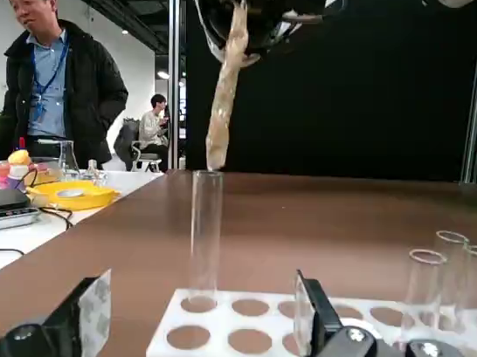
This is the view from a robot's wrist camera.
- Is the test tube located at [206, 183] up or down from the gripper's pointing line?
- Up
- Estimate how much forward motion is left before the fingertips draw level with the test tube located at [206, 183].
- About 2.3 inches
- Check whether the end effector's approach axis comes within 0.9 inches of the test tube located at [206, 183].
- No
